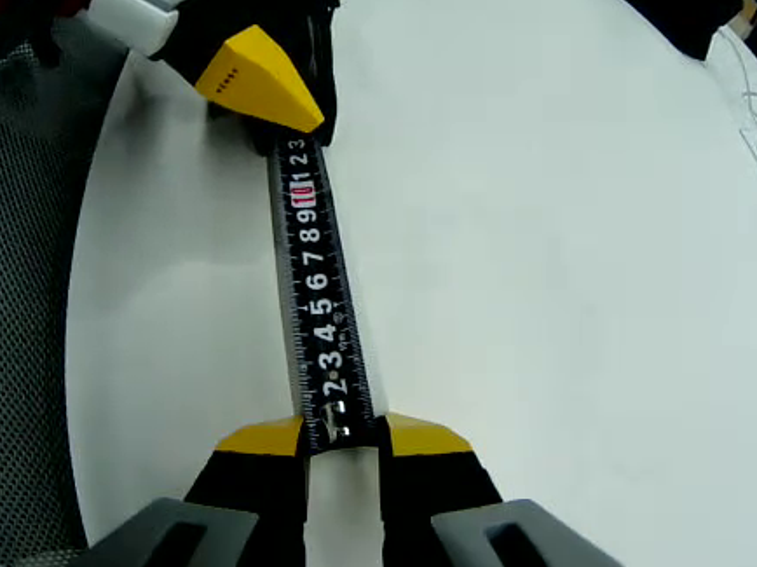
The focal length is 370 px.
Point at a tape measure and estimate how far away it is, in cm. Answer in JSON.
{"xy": [321, 328], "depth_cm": 12.8}
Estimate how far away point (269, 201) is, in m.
0.168
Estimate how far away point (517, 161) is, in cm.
17.3
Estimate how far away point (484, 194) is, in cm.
16.5
